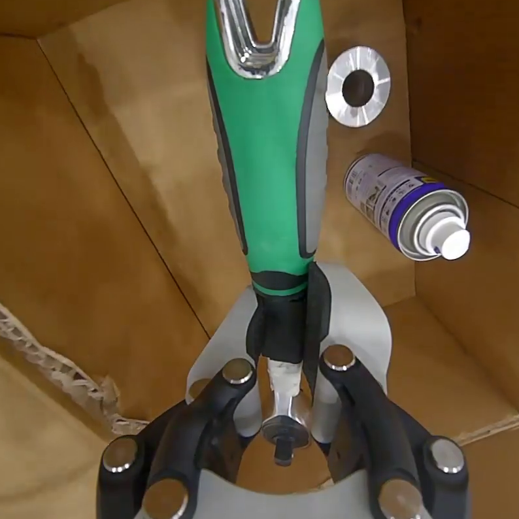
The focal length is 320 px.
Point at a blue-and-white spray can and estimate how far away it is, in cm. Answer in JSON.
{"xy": [406, 206], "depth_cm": 17.6}
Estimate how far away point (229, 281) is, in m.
0.286
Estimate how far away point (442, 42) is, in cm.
17.2
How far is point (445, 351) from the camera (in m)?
0.266
